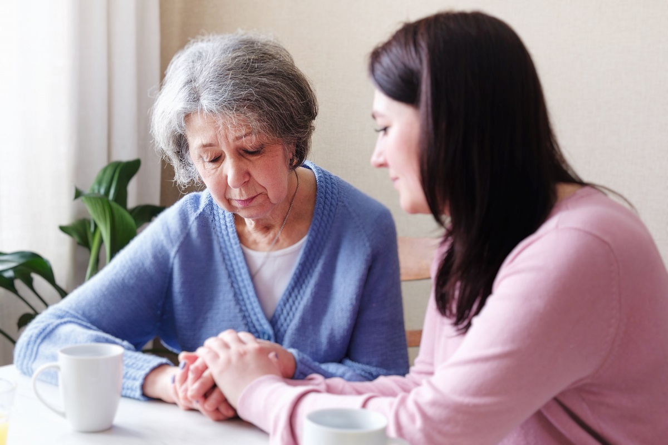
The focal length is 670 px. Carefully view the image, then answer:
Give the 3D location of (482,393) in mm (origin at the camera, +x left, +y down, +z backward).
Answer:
(-154, 177, -697)

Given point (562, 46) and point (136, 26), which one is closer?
point (562, 46)

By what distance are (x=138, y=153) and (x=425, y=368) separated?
1.90 metres

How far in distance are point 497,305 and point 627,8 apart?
5.05ft

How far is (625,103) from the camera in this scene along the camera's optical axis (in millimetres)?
1952

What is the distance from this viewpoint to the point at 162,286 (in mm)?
1342

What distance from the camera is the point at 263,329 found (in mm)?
1305

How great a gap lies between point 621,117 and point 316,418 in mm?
1653

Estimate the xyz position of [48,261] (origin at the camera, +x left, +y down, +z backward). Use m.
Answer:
(0.97, 0.13, -2.30)

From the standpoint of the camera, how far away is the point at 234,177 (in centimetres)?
121

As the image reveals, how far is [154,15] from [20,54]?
622mm

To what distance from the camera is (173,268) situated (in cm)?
135

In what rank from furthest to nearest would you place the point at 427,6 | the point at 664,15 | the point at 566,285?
the point at 427,6 > the point at 664,15 > the point at 566,285

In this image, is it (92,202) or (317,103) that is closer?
(317,103)

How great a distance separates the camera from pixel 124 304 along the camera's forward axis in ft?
4.21

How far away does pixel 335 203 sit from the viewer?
4.52 ft

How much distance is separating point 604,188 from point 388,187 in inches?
58.4

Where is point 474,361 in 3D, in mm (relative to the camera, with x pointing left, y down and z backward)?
(-147, 145, -705)

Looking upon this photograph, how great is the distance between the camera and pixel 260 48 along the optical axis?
1229 mm

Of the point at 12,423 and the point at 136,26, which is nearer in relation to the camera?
the point at 12,423

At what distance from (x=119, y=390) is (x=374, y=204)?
0.68 m

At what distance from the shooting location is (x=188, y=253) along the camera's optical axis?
1354 millimetres

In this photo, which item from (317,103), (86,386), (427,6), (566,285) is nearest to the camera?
(566,285)
